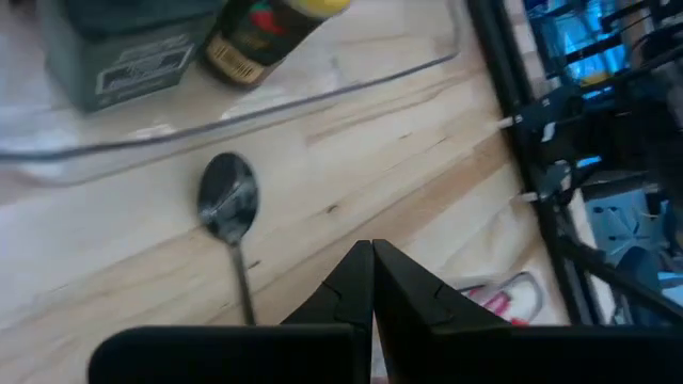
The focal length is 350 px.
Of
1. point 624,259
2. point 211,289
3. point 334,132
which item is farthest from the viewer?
point 624,259

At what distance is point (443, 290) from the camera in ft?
0.235

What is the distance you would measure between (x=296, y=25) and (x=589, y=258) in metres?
0.491

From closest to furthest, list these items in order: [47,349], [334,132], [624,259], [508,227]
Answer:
[47,349], [334,132], [508,227], [624,259]

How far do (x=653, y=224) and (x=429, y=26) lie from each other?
3708mm

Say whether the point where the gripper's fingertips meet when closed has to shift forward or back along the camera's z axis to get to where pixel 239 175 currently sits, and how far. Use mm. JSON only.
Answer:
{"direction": "forward", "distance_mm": 97}

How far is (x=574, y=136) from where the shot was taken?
1.384ft

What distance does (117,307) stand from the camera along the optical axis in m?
0.177

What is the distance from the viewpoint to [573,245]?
18.59 inches

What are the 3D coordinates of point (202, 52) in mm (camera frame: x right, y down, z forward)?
(-87, -88, 211)

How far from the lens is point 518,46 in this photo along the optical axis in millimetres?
492

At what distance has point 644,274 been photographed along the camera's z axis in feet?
5.883

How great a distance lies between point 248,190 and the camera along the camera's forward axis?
210 mm

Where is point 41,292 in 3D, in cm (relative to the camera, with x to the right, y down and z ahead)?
(-14.2, 4.6, 16.0)

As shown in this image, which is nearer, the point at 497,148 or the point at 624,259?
the point at 497,148

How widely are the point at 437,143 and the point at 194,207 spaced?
0.256 m

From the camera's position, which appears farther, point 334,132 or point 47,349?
point 334,132

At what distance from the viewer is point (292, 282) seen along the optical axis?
0.790 feet

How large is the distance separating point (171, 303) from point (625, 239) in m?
3.866

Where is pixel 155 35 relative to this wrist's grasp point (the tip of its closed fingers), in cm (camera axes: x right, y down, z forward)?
(-8.6, -8.4, 2.8)

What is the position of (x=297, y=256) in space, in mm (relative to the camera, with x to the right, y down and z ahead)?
(-33, 43, 246)

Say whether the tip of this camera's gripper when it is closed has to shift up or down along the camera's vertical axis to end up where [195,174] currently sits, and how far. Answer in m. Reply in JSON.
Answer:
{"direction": "up", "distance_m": 0.032}

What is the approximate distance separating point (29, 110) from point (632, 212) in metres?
4.180

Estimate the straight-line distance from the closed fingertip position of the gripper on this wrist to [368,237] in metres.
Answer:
0.182

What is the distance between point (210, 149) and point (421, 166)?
0.675 ft

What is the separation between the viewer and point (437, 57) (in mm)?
392
